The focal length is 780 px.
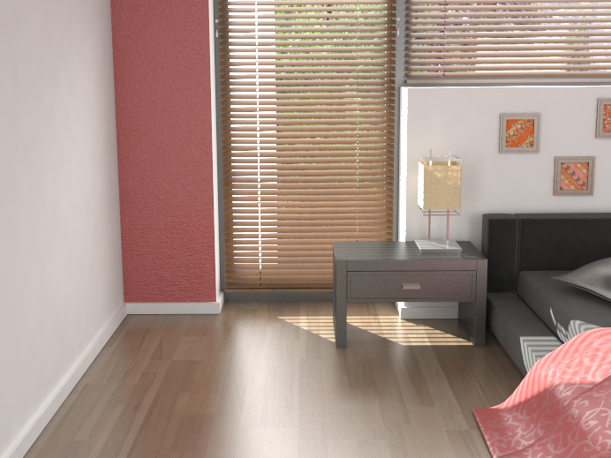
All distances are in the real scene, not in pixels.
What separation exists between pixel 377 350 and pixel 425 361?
242 millimetres

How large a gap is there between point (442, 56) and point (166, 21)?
1.46 metres

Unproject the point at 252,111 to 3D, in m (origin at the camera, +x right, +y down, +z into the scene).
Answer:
(-0.28, -0.63, 4.20)

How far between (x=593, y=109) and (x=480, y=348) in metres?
1.34

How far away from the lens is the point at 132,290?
4225mm

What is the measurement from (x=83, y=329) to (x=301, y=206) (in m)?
1.40

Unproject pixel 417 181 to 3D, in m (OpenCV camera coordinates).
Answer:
(0.57, -0.24, 4.01)

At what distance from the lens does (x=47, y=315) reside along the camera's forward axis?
9.77 ft

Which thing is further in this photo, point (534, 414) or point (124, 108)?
point (124, 108)

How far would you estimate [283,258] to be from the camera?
4.39 meters

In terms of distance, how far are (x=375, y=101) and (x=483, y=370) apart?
156 centimetres

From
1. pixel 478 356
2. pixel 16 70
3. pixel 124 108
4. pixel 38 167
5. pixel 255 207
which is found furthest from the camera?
pixel 255 207

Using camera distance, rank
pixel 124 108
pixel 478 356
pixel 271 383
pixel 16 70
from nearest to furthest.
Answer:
pixel 16 70 → pixel 271 383 → pixel 478 356 → pixel 124 108

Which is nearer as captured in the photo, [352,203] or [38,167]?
[38,167]

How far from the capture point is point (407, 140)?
3964 millimetres

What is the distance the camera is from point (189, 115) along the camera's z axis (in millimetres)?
4038

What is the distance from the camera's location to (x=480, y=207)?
404 centimetres

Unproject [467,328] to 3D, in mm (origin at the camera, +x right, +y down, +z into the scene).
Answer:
(793, 487, 3869)

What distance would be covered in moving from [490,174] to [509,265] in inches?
18.7

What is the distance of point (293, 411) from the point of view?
9.94 feet

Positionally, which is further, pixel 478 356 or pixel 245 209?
pixel 245 209

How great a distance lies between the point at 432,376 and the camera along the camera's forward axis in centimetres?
337

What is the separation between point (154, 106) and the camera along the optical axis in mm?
4027
